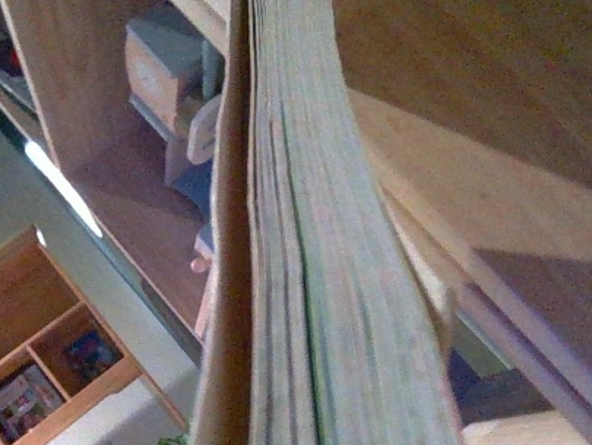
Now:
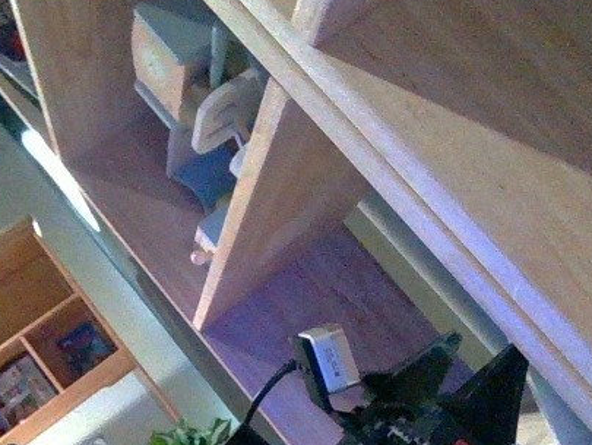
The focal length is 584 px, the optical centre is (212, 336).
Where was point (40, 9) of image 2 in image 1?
[35, 26]
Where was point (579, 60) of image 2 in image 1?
[557, 69]
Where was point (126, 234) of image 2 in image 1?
[127, 243]
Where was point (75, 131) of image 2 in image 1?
[74, 143]
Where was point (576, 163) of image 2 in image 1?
[556, 170]
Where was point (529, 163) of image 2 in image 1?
[510, 171]
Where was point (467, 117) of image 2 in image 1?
[447, 128]
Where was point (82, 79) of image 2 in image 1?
[79, 93]
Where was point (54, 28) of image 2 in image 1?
[50, 44]
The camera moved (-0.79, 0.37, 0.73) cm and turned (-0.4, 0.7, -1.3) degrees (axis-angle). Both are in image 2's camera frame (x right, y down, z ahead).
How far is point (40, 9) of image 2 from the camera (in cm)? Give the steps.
In image 1: (35, 26)
Lens distortion: small
With the camera's turn undone = (35, 26) rotated by (0.4, -0.7, 1.3) degrees = (34, 16)
Shift in y = 16 - 9 = 7 px, too small to triangulate
Depth by eye: about 62.2 cm
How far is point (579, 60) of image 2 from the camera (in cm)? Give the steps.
In image 1: (557, 69)
Lens distortion: small
With the camera's turn undone = (557, 69) rotated by (0.4, -0.7, 1.3) degrees = (554, 74)
Shift in x = 554 - 579 = -25 px
Pixels from centre = 554 - 212 = 342 px
Depth = (focal length * move right - pixels from centre * move ahead) / shift = (584 * (-0.79) - 342 * 0.73) / (-25) = (-461.36 - 249.66) / (-25) = -711.02 / (-25) = 28.4 cm
